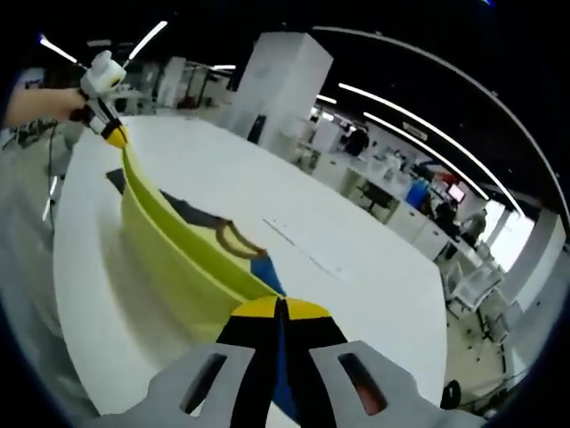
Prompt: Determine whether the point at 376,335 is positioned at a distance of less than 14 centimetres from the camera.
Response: no

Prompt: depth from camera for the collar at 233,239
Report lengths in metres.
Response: About 0.431 metres.

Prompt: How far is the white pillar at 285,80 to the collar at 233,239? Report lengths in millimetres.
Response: Roughly 2832 millimetres.

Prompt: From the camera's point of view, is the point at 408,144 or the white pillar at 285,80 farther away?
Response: The point at 408,144 sits farther back.

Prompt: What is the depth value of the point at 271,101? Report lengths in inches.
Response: Its depth is about 100.3 inches.

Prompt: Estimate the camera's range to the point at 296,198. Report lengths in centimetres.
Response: Approximately 76.6 centimetres.

